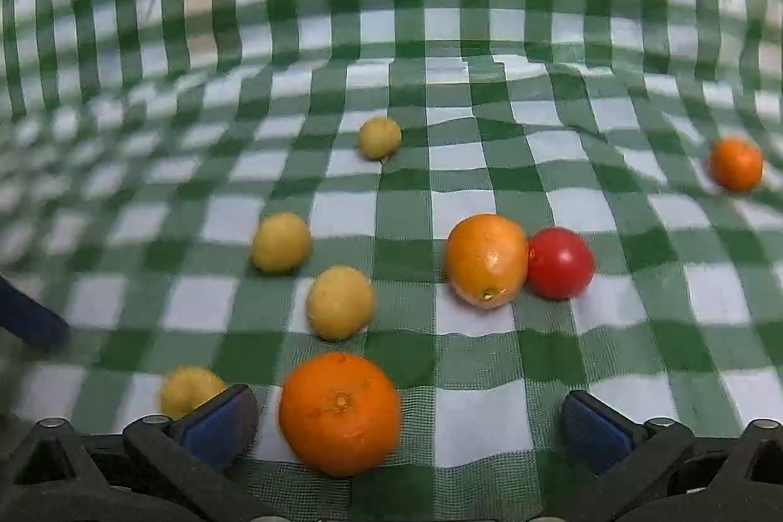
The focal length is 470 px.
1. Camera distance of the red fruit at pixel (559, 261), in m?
Maybe 0.184 metres.
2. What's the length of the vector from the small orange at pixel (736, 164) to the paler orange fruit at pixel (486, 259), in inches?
Close to 7.6 inches.
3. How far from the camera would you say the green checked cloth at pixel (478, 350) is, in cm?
It's 17.3 centimetres away.
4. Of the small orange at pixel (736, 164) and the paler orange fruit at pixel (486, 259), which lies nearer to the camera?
The nearer one is the paler orange fruit.
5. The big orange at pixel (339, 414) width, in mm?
Best guess: 36 millimetres.
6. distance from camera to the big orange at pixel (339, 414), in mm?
Maybe 127 millimetres.
